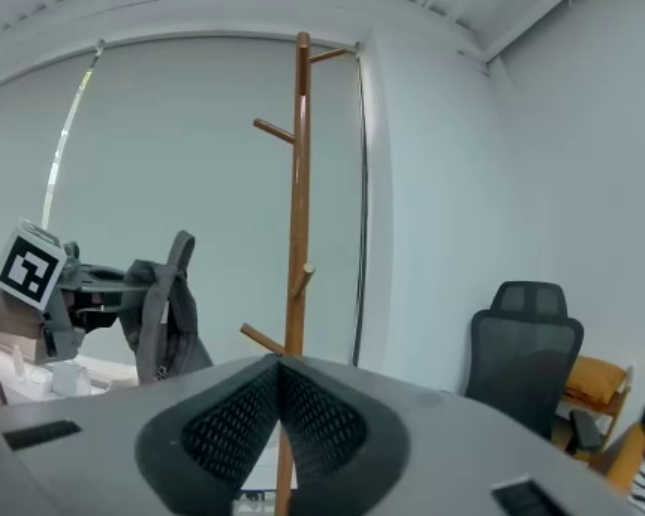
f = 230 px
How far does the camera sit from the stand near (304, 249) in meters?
The estimated depth of the stand near (304, 249) from the camera is 0.397 m.

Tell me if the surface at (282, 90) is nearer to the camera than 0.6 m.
no

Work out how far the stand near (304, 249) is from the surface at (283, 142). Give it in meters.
Taking depth into account, the stand near (304, 249) and the surface at (283, 142) are 0.986 m apart.

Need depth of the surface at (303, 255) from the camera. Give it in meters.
From the viewpoint of this photo, the surface at (303, 255) is 0.396 m away.

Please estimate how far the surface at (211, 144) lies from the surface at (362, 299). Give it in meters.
The Euclidean distance from the surface at (211, 144) to the surface at (362, 299) measures 1.174 m.

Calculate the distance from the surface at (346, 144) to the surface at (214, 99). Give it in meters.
Measured point to point, the surface at (346, 144) and the surface at (214, 99) are 0.818 m apart.

